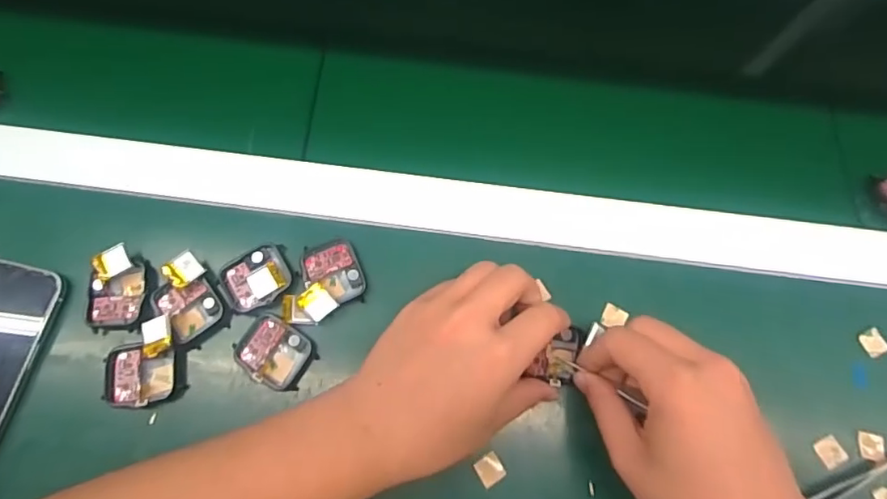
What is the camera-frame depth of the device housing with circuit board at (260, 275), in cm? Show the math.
Edges: (224, 295), (288, 264)
Actual span across the line of sight ≈ 4.7 cm
Span in pixels = √((288 − 224)² + (295 − 264)²) = 71 px
Focal length ≈ 540 px
Depth = focal length × actual span / span in pixels = 540 × 4.7 / 71 = 35.7 cm
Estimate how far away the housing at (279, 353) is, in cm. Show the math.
Edges: (243, 335), (304, 373)
Actual span across the line of sight ≈ 4.6 cm
Span in pixels = √((304 − 243)² + (373 − 335)²) = 72 px
Depth = focal length × actual span / span in pixels = 540 × 4.6 / 72 = 34.5 cm
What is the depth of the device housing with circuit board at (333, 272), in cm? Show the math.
Edges: (322, 244), (343, 305)
Actual span across the line of sight ≈ 4.3 cm
Span in pixels = √((343 − 322)² + (305 − 244)²) = 65 px
Depth = focal length × actual span / span in pixels = 540 × 4.3 / 65 = 35.7 cm
